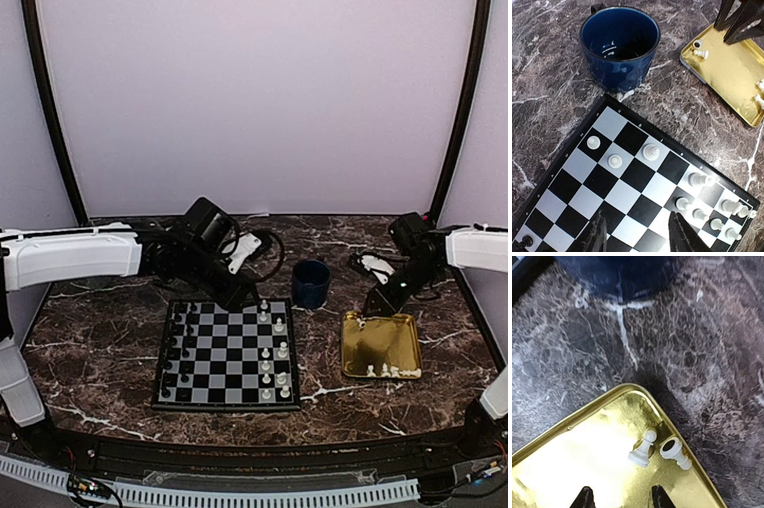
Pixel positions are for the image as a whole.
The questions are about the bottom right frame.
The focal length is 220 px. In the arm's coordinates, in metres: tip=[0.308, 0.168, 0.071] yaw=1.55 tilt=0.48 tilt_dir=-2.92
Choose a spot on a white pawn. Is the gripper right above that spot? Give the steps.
White pawn: pixel (643, 449)
Where the gripper would land: (631, 464)
Error right in the image ≈ 0.008 m
Error up in the image ≈ 0.009 m
Image right, in the arm's axes = (cos(yaw), sin(yaw)) = (cos(1.55), sin(1.55)) = (0.021, 1.000)
Image up, in the arm's axes = (-sin(yaw), cos(yaw)) = (-1.000, 0.021)
Move = error right × image right + error up × image up = 0.008 × (0.021, 1.000) + 0.009 × (-1.000, 0.021) = (-0.009, 0.008) m
Target = tip + move = (0.308, 0.168) + (-0.009, 0.008) = (0.299, 0.176) m
Length of the move = √((-0.009)² + 0.008²) = 0.012 m
Lined up (within 0.02 m)? 0.012 < 0.02, so yes
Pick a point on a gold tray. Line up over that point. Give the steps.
Gold tray: pixel (575, 466)
Where the gripper would land: (631, 464)
Error right in the image ≈ -0.043 m
Error up in the image ≈ -0.009 m
Image right, in the arm's axes = (cos(yaw), sin(yaw)) = (cos(1.55), sin(1.55)) = (0.021, 1.000)
Image up, in the arm's axes = (-sin(yaw), cos(yaw)) = (-1.000, 0.021)
Move = error right × image right + error up × image up = -0.043 × (0.021, 1.000) + (-0.009) × (-1.000, 0.021) = (0.008, -0.043) m
Target = tip + move = (0.308, 0.168) + (0.008, -0.043) = (0.316, 0.125) m
Length of the move = √(0.008² + (-0.043)²) = 0.044 m
Lined up before moving (within 0.02 m)? 0.044 ≥ 0.02, so no
